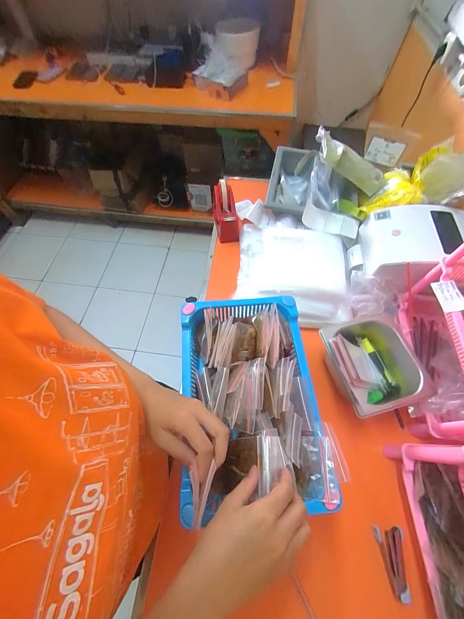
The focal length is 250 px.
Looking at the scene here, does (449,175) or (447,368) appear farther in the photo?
(449,175)

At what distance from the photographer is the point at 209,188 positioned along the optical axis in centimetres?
166.3

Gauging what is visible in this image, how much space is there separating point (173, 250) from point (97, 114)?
91.9 centimetres

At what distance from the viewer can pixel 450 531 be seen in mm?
406

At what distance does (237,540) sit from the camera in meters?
0.242

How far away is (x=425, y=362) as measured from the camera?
53.4 cm

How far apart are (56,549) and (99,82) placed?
1.727 metres

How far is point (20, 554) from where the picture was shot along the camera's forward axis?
0.544 ft

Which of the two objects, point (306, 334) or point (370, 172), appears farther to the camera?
point (370, 172)

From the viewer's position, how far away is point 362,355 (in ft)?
1.846

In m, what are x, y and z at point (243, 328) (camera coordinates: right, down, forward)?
(0.019, 0.031, 0.410)

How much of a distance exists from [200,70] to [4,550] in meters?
1.699

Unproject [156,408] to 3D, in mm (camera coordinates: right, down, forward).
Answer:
(-87, 115, 289)

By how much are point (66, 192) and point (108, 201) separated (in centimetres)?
31.6

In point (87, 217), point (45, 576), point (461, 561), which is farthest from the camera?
point (87, 217)

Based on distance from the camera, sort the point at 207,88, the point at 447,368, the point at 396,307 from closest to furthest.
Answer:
the point at 447,368 < the point at 396,307 < the point at 207,88

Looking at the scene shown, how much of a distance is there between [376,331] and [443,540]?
353mm

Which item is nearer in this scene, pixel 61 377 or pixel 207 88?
pixel 61 377

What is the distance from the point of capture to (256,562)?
0.236 meters

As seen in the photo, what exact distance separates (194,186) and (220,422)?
1680mm

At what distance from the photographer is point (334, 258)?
692 mm

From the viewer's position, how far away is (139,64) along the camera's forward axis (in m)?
1.289

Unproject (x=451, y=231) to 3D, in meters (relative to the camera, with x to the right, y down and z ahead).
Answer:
(0.544, -0.194, 0.617)
